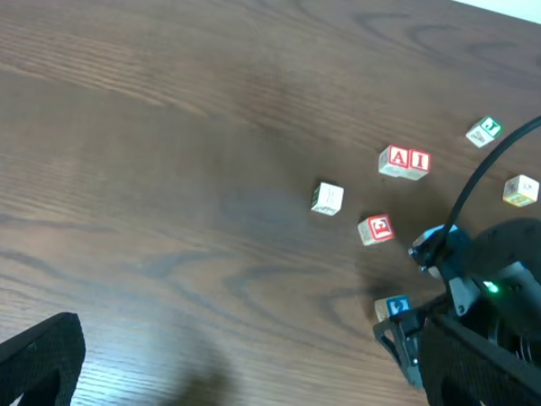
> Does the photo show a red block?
Yes
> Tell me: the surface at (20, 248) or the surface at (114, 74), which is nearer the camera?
Between the surface at (20, 248) and the surface at (114, 74), the one that comes first in depth is the surface at (20, 248).
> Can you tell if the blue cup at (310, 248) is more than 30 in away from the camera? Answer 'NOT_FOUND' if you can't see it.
NOT_FOUND
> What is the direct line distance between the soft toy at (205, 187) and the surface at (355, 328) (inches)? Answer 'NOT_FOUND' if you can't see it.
NOT_FOUND
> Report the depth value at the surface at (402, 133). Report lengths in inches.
The distance from the camera to the surface at (402, 133) comes out to 21.9 in.
